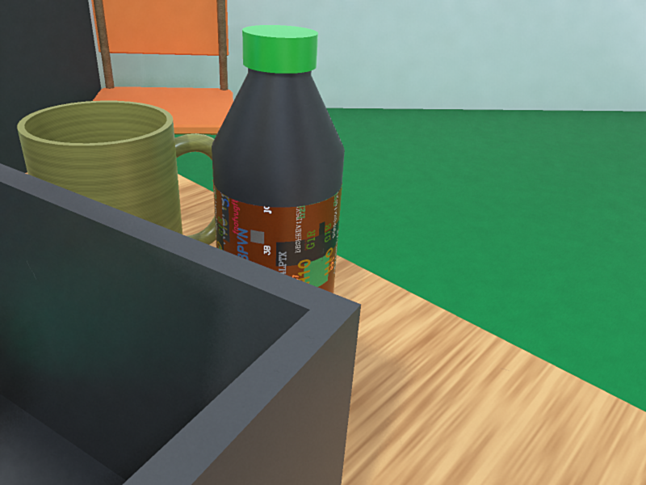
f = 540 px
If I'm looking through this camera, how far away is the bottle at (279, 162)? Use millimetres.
214

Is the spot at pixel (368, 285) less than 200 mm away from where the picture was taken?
No

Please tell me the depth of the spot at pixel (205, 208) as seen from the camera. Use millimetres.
424

